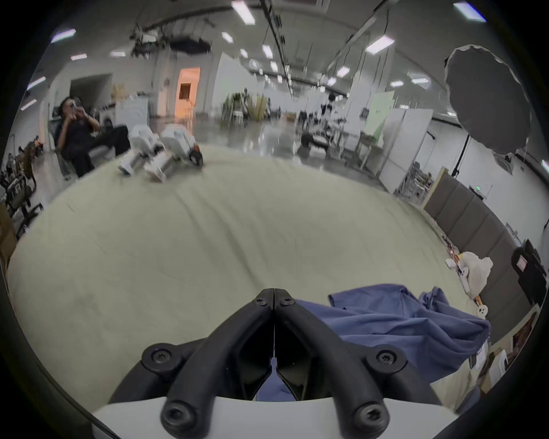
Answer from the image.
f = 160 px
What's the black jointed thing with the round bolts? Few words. A robot gripper
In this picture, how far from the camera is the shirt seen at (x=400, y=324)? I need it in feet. 0.6 ft
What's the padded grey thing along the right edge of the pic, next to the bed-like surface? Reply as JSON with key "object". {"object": "upholstered headboard"}
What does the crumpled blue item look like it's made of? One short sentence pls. It looks like it's made of soft fabric.
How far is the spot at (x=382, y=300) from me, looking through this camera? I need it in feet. 0.9 ft
